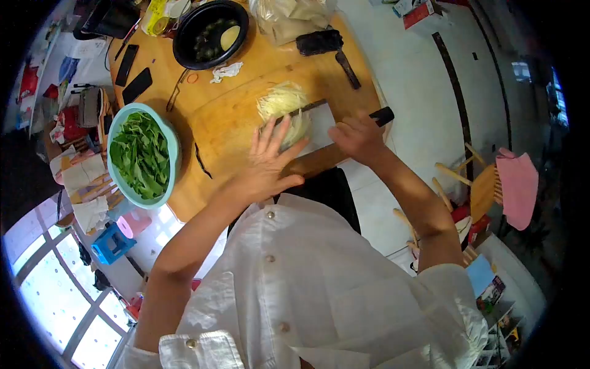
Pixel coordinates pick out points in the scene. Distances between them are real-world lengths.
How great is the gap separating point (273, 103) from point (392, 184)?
30.4cm

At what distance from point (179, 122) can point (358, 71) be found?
516 millimetres

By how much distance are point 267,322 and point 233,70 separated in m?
0.521

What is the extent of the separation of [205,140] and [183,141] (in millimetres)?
81

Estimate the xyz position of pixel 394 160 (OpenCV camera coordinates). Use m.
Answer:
(0.197, -0.036, 0.302)

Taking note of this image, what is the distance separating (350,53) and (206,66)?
0.362 metres

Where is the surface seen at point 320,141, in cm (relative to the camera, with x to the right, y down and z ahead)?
(6.3, -7.0, 33.8)

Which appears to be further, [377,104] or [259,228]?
[377,104]

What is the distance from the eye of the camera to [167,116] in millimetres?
471

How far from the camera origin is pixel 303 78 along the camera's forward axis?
1.365 ft

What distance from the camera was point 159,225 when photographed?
5.116ft

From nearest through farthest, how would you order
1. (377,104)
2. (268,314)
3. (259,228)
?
(268,314)
(259,228)
(377,104)

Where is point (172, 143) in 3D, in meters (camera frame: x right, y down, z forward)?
(-0.268, -0.087, 0.379)

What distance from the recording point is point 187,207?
1.874 ft

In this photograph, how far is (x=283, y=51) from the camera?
40.1 centimetres

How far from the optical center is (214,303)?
6.03 inches

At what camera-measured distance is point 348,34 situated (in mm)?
375

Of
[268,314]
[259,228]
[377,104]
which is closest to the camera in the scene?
[268,314]

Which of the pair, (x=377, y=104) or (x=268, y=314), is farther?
(x=377, y=104)

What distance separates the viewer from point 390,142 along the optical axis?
1.162 meters

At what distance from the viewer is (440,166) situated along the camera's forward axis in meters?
1.178

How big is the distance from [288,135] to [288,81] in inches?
5.88
